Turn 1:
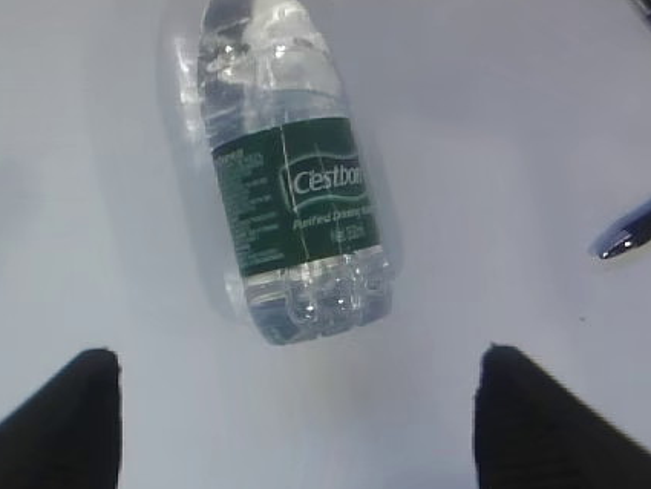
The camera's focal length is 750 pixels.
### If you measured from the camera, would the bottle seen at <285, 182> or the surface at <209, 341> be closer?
The bottle seen at <285, 182>

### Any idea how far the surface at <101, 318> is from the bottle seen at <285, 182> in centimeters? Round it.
11 cm

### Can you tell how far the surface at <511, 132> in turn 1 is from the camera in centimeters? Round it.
36 cm

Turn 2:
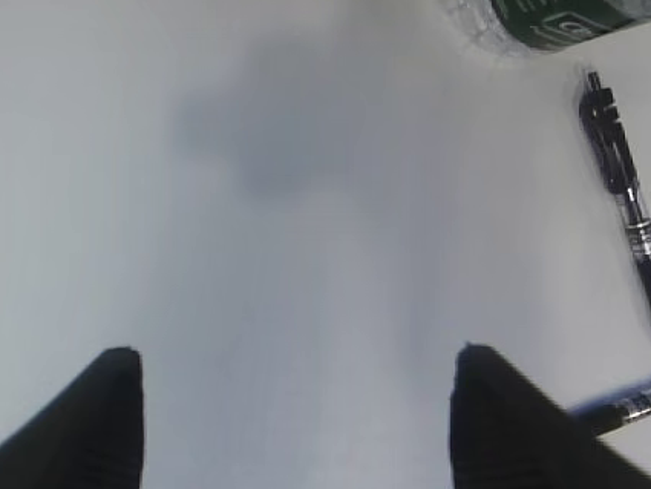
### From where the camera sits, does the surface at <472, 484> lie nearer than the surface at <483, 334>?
Yes

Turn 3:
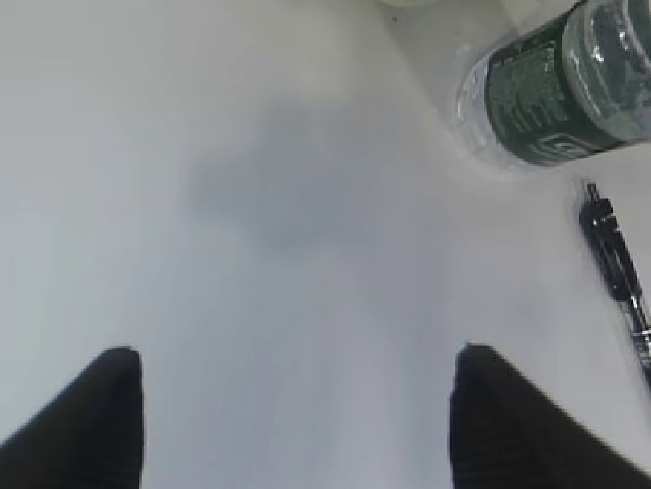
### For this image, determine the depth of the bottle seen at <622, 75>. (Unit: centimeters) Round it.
27 cm

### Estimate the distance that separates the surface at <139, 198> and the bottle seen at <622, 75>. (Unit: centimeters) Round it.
18 cm

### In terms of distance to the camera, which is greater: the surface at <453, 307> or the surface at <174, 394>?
The surface at <453, 307>

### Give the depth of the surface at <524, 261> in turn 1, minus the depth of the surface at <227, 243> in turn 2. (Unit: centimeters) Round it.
6 cm

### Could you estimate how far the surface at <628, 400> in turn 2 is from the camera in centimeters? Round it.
38 cm

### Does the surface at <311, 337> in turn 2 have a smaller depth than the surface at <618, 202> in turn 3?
Yes

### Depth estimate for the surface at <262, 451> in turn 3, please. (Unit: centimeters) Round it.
31 cm

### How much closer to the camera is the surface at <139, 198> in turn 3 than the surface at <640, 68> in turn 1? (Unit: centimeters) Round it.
7 cm

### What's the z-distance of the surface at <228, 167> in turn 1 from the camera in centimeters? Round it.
29 cm

